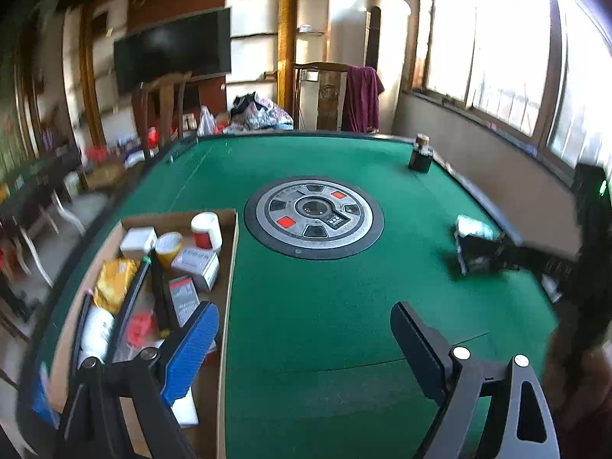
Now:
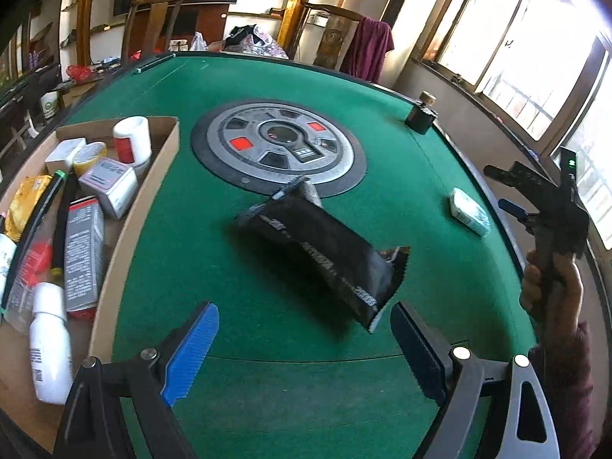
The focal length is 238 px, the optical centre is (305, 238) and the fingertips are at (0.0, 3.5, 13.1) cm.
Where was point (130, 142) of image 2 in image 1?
[208, 234]
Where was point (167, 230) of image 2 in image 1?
[248, 294]
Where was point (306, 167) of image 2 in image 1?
[339, 232]
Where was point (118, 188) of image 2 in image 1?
[209, 269]
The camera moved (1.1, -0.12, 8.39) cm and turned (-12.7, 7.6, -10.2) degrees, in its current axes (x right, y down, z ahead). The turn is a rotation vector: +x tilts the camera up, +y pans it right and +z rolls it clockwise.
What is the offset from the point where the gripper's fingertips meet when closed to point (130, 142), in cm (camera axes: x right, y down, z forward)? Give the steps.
Same point in image 1: (208, 234)
Lens distortion: too large to triangulate
Estimated depth ≈ 14.8 cm
Right of the camera ≈ -14.7 cm
Down from the camera ≈ -8.1 cm
From the fingertips = (right, down, depth) − fingertips = (-14.7, -8.1, 14.8) − (0.0, 3.5, 13.1) = (-14.7, -11.6, 1.7) cm
Is that point where the fingertips would close? no
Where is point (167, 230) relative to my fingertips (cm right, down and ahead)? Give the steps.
Same point in image 1: (248, 294)
Lens distortion: too large to triangulate
Estimated depth ≈ 17.1 cm
Right of the camera ≈ -11.2 cm
Down from the camera ≈ -0.7 cm
From the fingertips = (right, down, depth) − fingertips = (-11.2, -0.7, 17.1) − (0.0, 3.5, 13.1) = (-11.2, -4.2, 4.0) cm
Is that point where the fingertips would close? no
